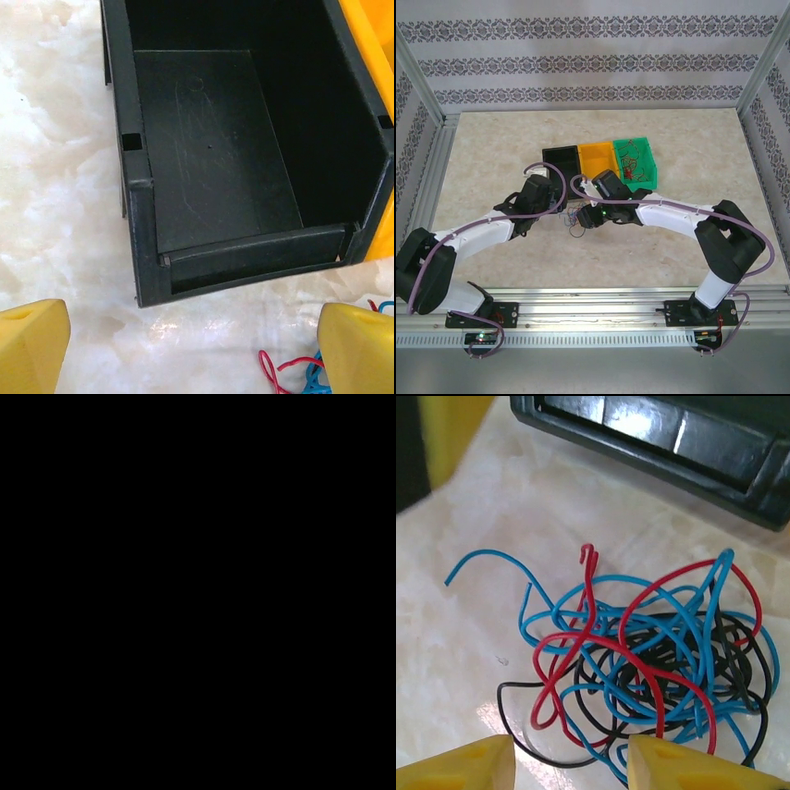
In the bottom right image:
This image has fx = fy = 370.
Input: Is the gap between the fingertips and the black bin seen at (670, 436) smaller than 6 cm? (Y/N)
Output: N
